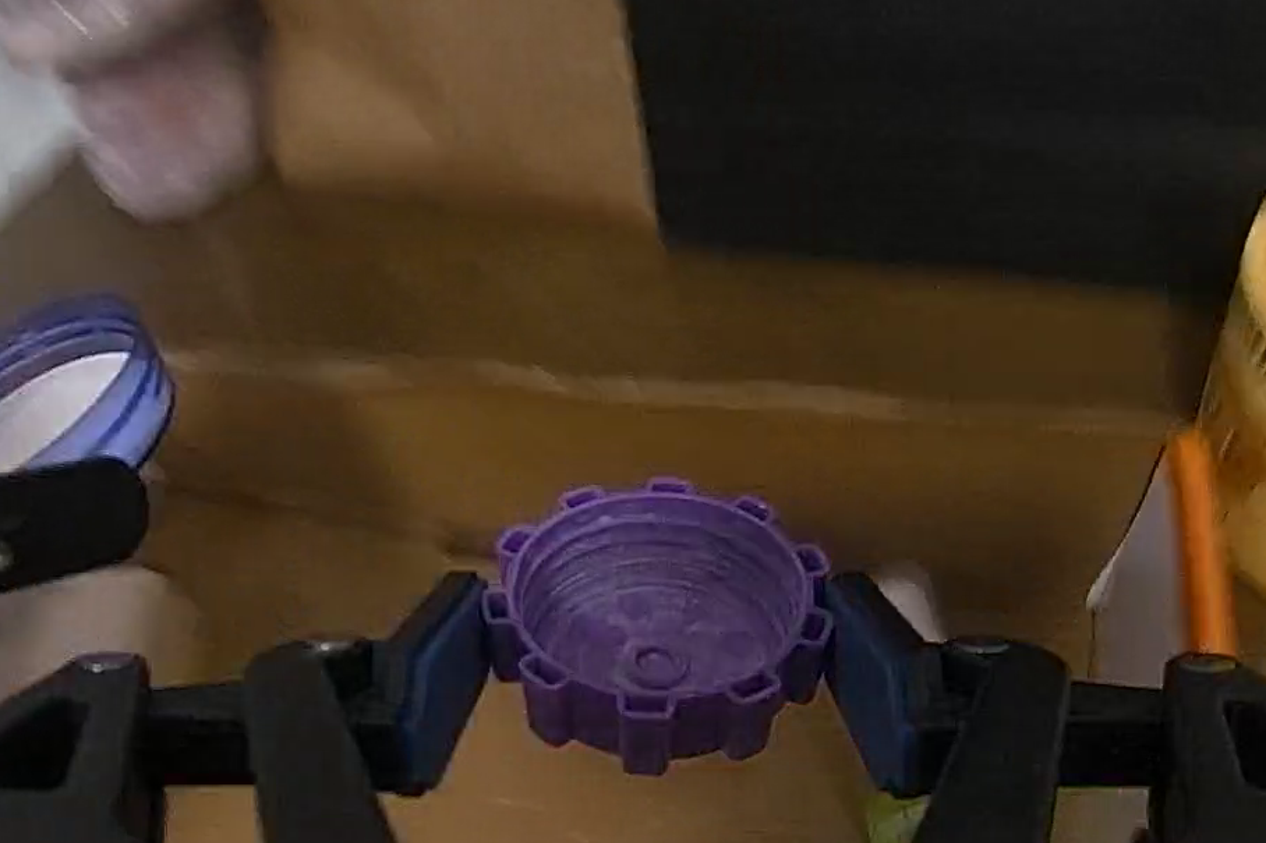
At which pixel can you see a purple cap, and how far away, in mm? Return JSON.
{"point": [657, 637], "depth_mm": 138}
